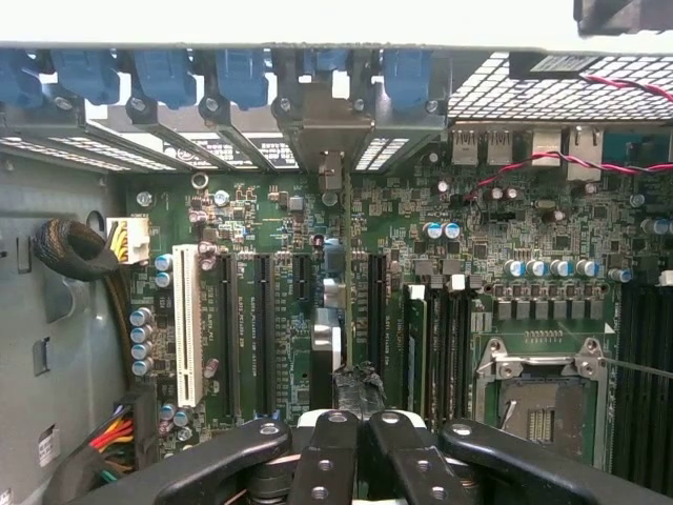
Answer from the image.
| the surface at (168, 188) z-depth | 22.3 cm |
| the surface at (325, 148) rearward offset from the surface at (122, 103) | 3.0 cm |
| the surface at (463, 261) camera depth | 22.9 cm |
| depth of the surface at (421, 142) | 13.7 cm |
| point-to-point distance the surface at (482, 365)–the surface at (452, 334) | 2.6 cm |
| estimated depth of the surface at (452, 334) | 23.0 cm |
